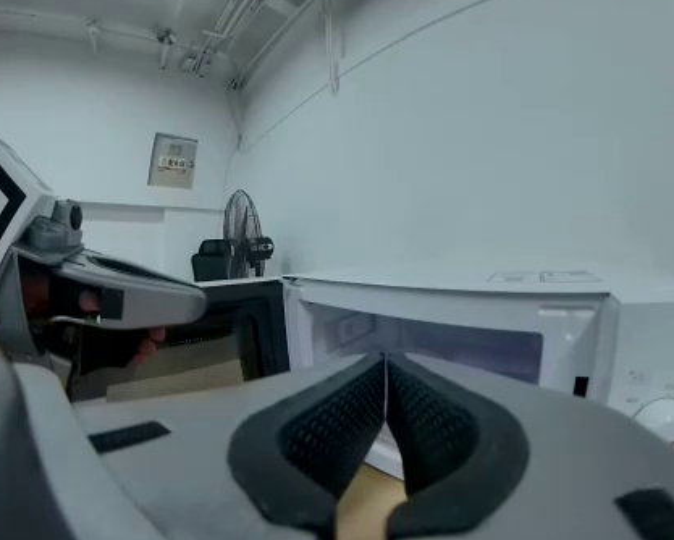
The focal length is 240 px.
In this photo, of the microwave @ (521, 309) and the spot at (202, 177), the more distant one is the spot at (202, 177).
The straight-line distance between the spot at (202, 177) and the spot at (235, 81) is 1.061 meters.
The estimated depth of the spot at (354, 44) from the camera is 1.068 meters.
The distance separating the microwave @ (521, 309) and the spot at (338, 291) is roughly 0.177 meters.
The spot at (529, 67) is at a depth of 0.484 meters.
